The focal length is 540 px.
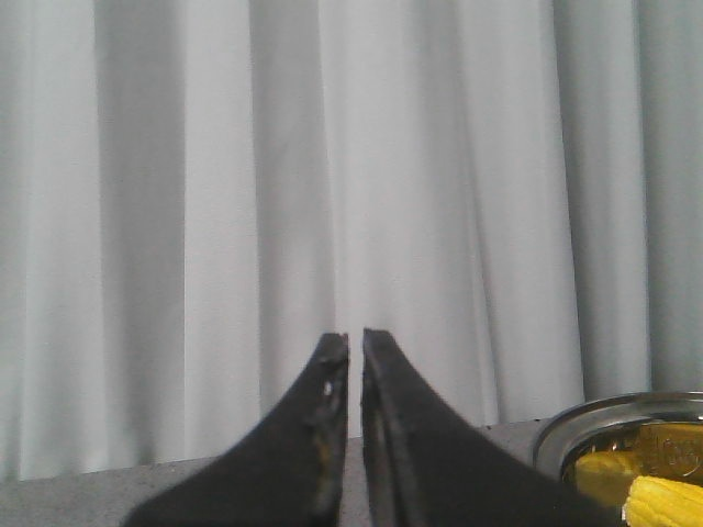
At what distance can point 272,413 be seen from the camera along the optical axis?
78mm

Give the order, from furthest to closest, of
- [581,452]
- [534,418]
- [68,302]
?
[534,418] → [68,302] → [581,452]

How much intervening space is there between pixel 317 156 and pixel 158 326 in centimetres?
27.7

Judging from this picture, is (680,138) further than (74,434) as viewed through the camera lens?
Yes

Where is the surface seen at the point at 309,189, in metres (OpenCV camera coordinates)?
(-0.052, -0.064, 0.658)

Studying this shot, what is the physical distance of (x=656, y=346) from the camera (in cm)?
73.6

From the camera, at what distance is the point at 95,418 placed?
63.1 cm

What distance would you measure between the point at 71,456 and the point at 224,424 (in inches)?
6.98

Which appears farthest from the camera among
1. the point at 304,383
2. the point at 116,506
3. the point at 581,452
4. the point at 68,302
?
the point at 68,302

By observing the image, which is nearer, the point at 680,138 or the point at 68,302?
the point at 68,302

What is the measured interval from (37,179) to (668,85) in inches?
30.06

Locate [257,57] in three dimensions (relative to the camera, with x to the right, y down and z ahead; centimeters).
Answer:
(-10.8, -21.1, 62.4)

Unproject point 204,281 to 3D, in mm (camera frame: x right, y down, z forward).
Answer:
(-171, 46, 628)

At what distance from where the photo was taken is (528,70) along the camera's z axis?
2.120 feet

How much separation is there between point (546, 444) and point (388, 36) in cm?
46.2

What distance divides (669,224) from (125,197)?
680 millimetres

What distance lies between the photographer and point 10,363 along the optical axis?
63.1 centimetres

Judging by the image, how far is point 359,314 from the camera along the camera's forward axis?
66.3 centimetres

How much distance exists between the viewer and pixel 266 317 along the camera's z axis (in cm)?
64.4

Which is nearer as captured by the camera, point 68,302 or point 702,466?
point 702,466

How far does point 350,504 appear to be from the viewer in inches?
20.70

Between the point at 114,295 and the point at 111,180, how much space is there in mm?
129

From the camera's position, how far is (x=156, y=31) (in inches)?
24.35
